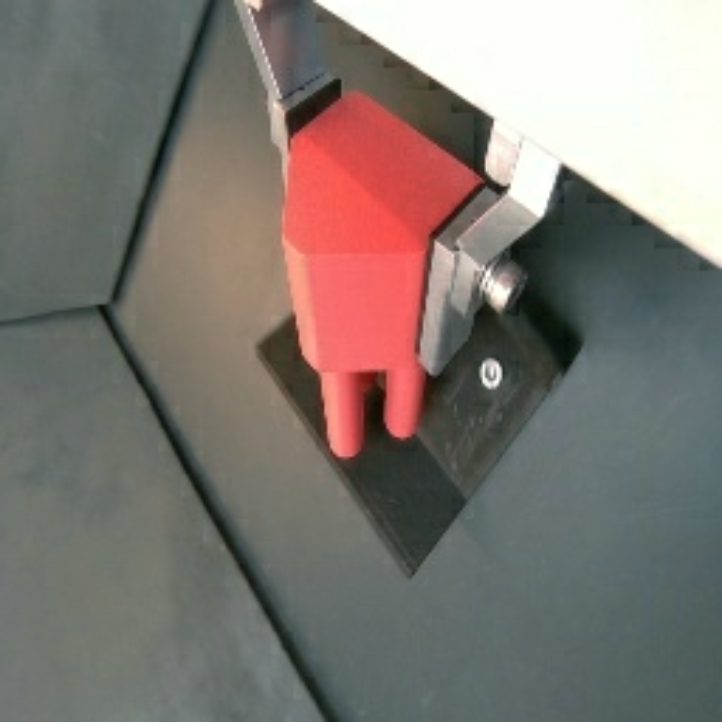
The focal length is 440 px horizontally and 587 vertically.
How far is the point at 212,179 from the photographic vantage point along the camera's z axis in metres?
0.30

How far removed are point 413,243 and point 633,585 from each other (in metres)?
0.16

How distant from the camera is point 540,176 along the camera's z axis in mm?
89

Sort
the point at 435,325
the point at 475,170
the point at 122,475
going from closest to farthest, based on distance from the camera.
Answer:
the point at 435,325 < the point at 475,170 < the point at 122,475

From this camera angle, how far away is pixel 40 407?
13.41 inches

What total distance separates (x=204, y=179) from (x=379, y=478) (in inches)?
7.78

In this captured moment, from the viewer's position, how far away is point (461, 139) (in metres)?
0.21

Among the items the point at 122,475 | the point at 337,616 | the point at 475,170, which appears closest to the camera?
the point at 475,170

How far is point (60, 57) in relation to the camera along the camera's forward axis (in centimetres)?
28.5

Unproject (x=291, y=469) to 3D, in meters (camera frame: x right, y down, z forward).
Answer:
(-0.039, 0.052, 0.282)

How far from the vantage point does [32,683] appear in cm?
27.7

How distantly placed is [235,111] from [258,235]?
0.204ft

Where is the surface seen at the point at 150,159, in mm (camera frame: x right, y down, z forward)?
(-146, -110, 316)

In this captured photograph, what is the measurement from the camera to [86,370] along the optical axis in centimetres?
35.3

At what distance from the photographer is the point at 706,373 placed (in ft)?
0.56

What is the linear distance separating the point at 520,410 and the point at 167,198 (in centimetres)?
26.7

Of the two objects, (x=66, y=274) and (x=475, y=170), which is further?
(x=66, y=274)

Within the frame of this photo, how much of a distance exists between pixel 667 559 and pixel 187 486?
11.36 inches

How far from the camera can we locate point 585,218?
187 millimetres

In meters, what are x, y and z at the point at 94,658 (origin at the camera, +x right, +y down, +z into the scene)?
(-0.167, 0.144, 0.282)

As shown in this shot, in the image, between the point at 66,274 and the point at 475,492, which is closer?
the point at 475,492

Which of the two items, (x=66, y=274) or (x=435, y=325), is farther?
(x=66, y=274)

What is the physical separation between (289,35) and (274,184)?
0.465 feet
